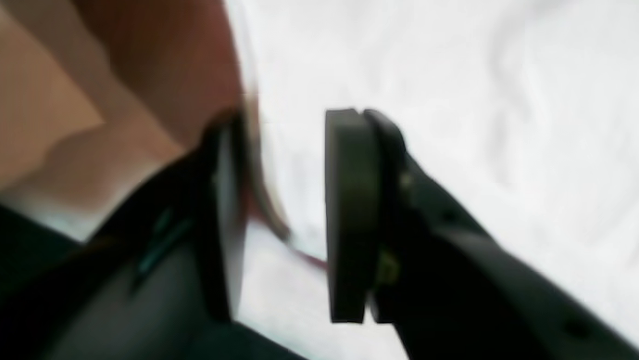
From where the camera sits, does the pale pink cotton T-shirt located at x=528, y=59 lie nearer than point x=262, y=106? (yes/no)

no

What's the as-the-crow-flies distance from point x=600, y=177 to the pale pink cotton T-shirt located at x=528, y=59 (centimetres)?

5.6 cm

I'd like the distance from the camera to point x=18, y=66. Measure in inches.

5.0 in

